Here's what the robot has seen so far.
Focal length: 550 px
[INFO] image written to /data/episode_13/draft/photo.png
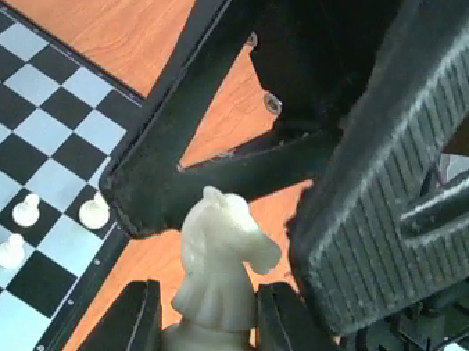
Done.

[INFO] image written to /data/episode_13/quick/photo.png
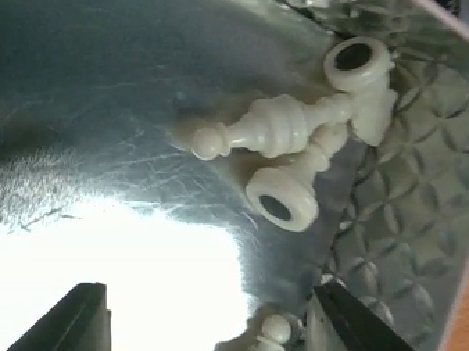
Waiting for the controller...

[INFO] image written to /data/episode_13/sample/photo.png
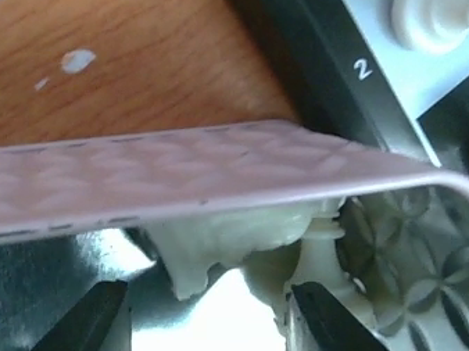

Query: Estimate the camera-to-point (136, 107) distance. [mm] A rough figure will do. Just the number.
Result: 105
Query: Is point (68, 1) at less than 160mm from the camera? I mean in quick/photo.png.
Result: Yes
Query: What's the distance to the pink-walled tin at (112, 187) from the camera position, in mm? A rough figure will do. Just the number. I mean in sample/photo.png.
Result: 66
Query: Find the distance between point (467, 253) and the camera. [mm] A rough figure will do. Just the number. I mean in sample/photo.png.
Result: 82
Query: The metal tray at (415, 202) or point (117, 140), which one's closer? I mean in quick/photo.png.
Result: point (117, 140)
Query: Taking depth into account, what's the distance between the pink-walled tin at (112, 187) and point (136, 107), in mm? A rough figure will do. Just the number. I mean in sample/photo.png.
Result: 42
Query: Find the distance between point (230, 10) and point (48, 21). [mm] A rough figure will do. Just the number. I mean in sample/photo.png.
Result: 36
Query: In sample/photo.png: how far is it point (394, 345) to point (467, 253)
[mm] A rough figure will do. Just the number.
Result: 31
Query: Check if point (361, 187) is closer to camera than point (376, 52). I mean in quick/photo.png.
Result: No
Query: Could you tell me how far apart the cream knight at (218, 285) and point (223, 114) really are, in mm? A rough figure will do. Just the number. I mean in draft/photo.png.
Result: 436
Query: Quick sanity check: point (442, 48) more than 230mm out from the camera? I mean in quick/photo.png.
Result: No
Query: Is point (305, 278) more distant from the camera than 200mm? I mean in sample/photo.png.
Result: No
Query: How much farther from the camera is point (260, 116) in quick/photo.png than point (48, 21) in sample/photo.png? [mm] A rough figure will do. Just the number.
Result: 44
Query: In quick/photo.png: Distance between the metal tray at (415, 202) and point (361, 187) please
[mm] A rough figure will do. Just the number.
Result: 21
